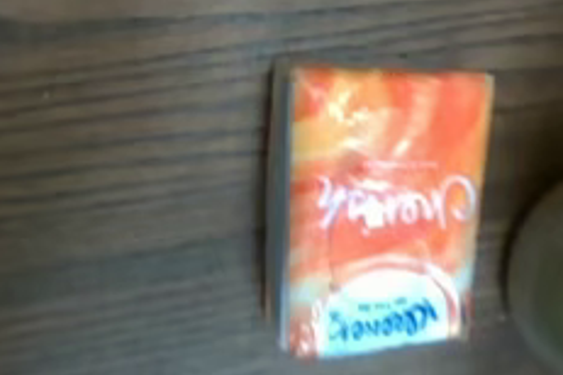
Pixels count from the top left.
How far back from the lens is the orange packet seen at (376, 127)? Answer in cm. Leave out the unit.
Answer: 19.4
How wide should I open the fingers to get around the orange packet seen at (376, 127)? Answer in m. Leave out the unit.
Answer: 0.053
